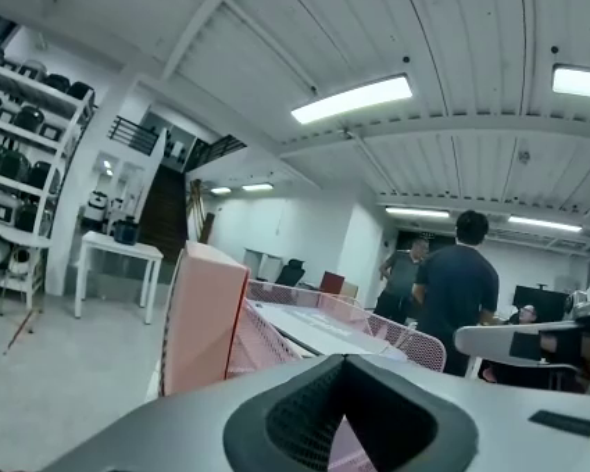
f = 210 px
> Of the two, pixel [501, 214] and pixel [293, 253], which is closest to the camera?
Pixel [501, 214]
> What's the depth to pixel [313, 235]?
Roughly 13.2 ft
> Determine whether pixel [374, 138] is located at a distance greater than 3 ft from the camera.
Yes
